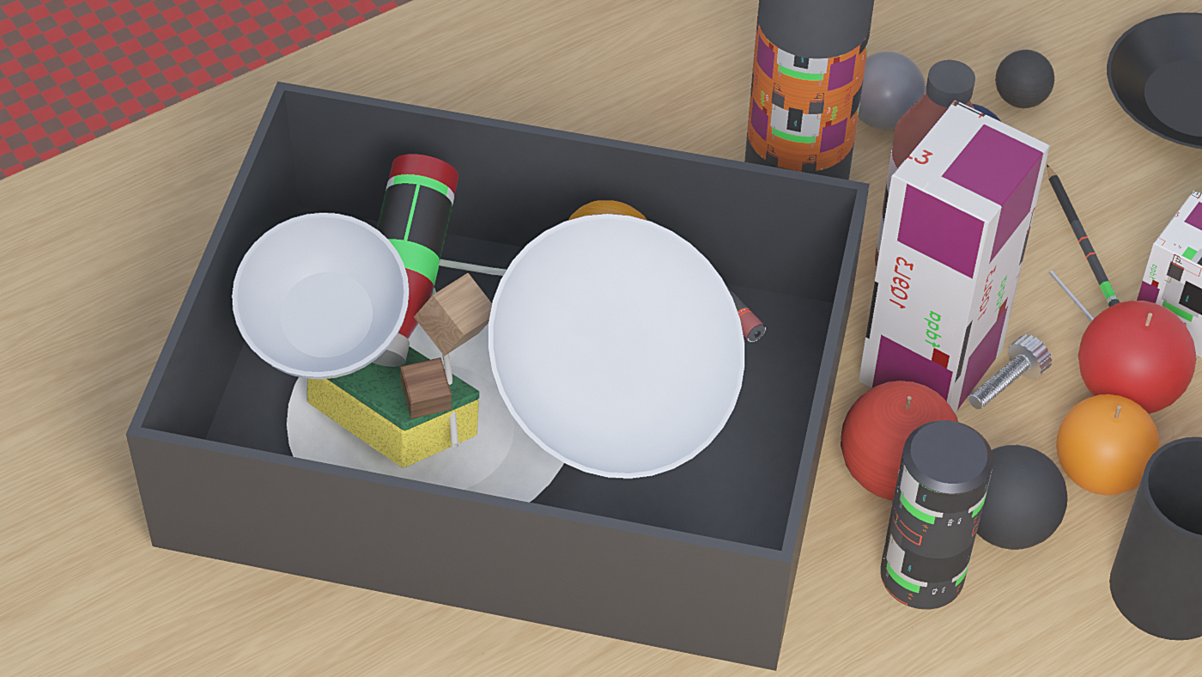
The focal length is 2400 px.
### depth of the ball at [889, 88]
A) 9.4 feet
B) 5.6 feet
B

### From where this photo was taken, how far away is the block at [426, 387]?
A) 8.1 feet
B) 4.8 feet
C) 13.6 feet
B

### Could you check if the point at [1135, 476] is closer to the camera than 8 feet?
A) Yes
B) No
A

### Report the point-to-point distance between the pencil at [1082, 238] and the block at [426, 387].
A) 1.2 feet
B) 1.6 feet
B

